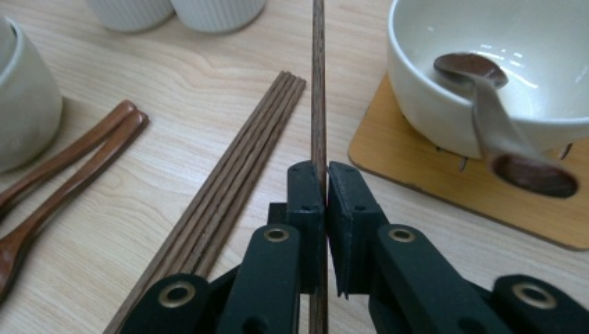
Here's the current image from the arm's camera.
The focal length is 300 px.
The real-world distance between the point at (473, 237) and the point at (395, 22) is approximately 124 mm.
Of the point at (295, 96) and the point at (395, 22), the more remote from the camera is the point at (295, 96).
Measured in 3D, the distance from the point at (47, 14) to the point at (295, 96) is 304 mm.
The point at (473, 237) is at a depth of 164 mm.
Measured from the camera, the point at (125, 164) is 214 mm away.
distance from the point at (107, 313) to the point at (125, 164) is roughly 97 mm
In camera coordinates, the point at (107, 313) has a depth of 166 mm.
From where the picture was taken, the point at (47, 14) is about 322 mm away.
